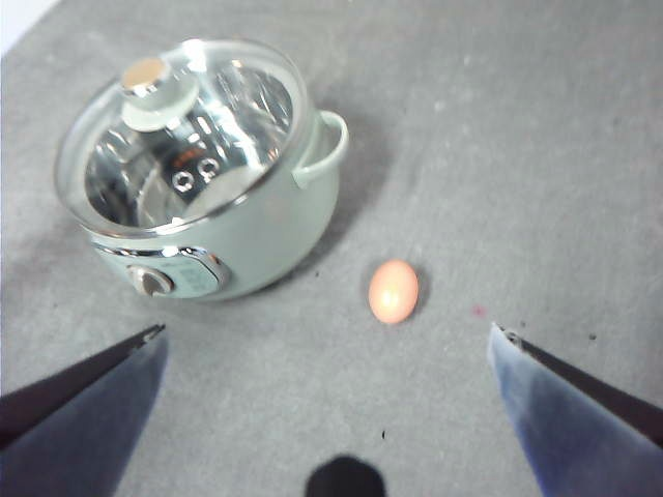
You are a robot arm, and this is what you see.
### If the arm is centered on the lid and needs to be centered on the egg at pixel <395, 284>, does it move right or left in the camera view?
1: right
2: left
1

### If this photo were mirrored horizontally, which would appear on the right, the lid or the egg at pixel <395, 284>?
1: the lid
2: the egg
1

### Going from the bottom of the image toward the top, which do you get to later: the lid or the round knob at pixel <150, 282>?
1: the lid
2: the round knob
1

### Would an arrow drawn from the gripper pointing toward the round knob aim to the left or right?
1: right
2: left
2

